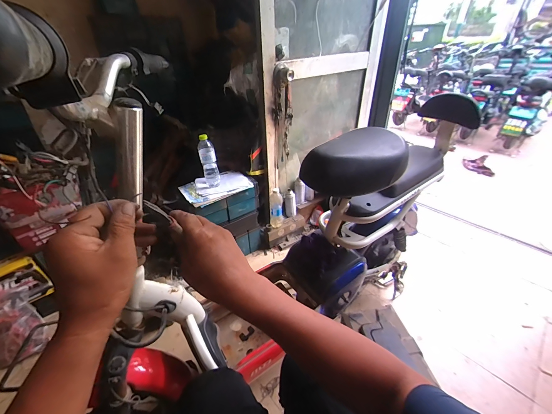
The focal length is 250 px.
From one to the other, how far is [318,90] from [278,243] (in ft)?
2.73

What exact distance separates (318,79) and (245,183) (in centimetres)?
61.9

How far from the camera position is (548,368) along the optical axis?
36.85 inches

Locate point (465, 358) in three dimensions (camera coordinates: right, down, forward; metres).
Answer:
(0.729, 0.582, 0.950)

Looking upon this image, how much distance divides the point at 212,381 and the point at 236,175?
0.89 metres

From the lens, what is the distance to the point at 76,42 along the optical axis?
1266mm

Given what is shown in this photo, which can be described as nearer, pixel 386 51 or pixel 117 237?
pixel 117 237

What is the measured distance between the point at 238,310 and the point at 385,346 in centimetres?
76.0

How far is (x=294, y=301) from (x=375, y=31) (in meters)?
1.52

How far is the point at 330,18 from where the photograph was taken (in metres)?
1.09

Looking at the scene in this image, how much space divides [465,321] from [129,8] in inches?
84.75

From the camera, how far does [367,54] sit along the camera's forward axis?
4.384 feet

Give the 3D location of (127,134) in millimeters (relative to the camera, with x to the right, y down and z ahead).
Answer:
(-211, -103, 352)

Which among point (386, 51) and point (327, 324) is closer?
point (327, 324)

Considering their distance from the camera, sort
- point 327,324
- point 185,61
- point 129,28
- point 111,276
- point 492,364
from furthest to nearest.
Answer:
1. point 185,61
2. point 129,28
3. point 492,364
4. point 327,324
5. point 111,276

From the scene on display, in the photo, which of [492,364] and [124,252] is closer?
[124,252]

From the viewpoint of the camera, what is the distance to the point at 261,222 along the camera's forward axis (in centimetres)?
143.1

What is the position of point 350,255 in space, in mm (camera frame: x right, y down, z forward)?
(252, 166, 843)

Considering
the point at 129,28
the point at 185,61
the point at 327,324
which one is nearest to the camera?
the point at 327,324

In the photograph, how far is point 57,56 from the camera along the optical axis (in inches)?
6.39

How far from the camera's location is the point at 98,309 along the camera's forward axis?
240 millimetres

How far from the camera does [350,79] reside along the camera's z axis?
1349 millimetres

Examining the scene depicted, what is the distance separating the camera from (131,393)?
1.783 ft
